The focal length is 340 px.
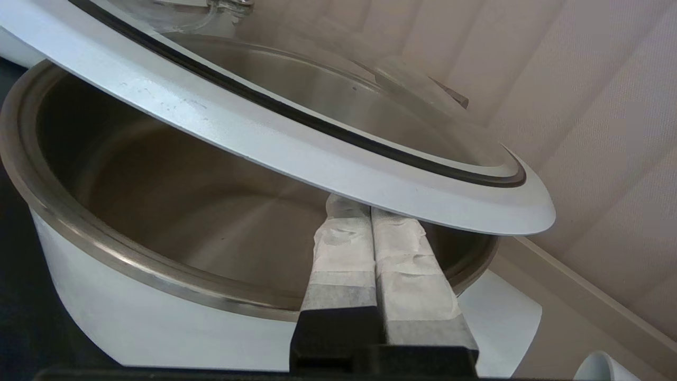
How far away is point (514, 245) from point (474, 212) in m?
0.317

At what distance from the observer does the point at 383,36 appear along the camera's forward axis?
0.472 meters

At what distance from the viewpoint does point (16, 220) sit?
0.778 ft

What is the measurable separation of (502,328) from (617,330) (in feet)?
0.833

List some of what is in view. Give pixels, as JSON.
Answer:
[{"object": "pot", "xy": [133, 317]}]

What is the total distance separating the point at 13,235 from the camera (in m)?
0.230

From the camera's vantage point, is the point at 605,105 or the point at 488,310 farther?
the point at 605,105

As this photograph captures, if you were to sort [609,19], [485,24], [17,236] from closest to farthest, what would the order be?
[17,236] → [609,19] → [485,24]

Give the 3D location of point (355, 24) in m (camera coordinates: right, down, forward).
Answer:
(0.021, -0.246, 0.496)

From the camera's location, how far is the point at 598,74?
0.326 m

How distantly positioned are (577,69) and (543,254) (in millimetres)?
199

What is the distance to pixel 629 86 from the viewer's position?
312 mm

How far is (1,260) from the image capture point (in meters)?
0.216

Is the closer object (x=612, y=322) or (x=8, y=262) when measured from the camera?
(x=8, y=262)

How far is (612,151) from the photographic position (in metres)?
0.328

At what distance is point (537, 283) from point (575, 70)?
0.750 feet

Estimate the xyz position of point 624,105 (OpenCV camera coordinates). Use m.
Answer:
(0.267, -0.082, 0.317)

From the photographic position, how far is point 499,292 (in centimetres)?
20.4
